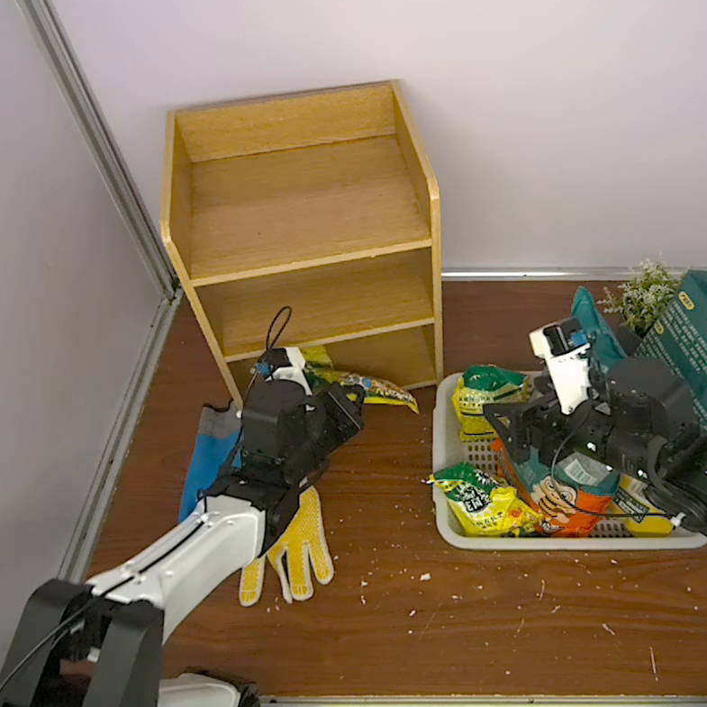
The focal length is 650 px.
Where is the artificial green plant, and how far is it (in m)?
(640, 300), 0.967 m
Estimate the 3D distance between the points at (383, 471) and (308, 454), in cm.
26.2
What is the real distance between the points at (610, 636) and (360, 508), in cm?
37.3
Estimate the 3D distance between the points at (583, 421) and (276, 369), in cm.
37.1
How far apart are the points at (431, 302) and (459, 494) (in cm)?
26.9
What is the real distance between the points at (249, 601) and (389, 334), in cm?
40.2
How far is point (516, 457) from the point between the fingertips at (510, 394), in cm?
10.0
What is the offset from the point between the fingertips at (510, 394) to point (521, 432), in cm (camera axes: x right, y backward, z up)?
0.0, 9.8, -2.9
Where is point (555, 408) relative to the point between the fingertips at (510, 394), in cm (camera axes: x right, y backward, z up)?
3.5, 10.0, -0.4
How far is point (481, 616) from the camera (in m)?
0.850
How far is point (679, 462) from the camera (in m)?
0.584
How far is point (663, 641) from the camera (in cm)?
82.3
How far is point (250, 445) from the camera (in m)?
0.676
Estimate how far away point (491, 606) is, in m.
0.851
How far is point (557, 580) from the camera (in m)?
0.874
